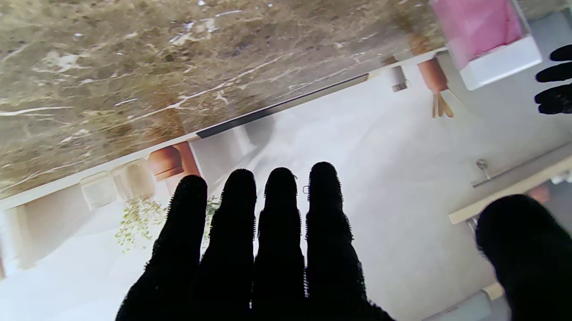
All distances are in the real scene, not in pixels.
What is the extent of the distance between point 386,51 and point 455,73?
38.4 cm

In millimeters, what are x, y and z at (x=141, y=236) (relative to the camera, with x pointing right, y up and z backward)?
(-319, -180, -571)

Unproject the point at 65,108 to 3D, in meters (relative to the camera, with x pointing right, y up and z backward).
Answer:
(-0.225, 0.054, -0.256)

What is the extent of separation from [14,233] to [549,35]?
1.52 meters

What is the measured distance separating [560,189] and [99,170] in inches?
48.09

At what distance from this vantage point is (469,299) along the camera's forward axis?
61.9cm

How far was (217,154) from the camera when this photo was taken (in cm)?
61.5

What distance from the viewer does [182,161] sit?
60.0 cm

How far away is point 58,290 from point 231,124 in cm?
53.9

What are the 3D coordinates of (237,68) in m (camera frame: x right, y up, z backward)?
(-0.053, 0.117, -0.316)

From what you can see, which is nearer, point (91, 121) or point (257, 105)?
point (91, 121)

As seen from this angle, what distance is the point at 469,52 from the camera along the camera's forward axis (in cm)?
29.1

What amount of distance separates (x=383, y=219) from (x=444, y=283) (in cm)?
22.4

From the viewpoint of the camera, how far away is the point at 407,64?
27.39 inches

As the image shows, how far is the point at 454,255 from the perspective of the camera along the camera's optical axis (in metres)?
0.63

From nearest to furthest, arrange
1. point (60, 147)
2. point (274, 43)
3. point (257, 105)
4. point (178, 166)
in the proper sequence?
point (274, 43), point (60, 147), point (257, 105), point (178, 166)

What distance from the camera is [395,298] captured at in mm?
614

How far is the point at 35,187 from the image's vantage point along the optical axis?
0.48 meters

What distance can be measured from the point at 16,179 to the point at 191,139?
1.013ft

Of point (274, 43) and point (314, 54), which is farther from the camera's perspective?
point (314, 54)

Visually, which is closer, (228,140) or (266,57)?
(266,57)

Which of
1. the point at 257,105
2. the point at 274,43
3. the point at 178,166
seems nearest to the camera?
the point at 274,43

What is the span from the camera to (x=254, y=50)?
285 millimetres
